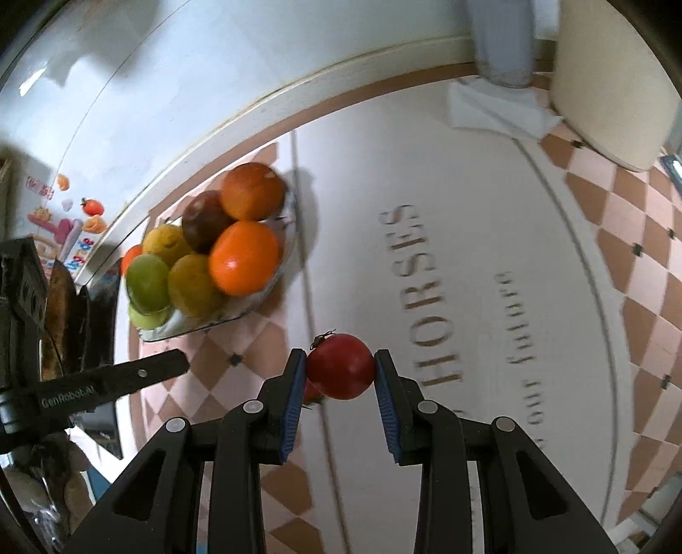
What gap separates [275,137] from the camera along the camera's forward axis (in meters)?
0.30

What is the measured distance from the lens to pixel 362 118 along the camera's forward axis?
25.3 centimetres

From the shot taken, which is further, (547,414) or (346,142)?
(346,142)

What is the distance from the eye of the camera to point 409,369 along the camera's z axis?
0.17 m

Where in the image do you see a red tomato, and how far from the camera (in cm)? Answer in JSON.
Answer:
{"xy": [341, 367], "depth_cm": 10.9}

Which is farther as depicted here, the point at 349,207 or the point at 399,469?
the point at 349,207

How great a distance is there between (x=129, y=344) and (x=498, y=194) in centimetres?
51.8

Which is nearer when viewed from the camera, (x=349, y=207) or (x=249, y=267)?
(x=249, y=267)

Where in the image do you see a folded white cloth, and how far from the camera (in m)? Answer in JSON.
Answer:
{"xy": [499, 107], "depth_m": 0.179}

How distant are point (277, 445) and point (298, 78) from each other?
375 millimetres

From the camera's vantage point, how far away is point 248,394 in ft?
0.69

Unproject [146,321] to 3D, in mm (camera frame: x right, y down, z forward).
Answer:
(-216, 35, 236)

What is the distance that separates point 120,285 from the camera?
0.39 meters

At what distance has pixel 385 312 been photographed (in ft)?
0.61

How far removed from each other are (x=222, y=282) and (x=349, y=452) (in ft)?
0.53

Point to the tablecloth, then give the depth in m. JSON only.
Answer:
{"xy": [490, 264], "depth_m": 0.166}

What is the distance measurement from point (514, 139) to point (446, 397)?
0.779 feet

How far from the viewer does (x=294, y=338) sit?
209mm

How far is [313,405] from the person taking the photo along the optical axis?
0.616 ft

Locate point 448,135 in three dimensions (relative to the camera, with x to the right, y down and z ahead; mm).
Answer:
(106, -148, 207)

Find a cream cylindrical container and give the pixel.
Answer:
(614, 81)
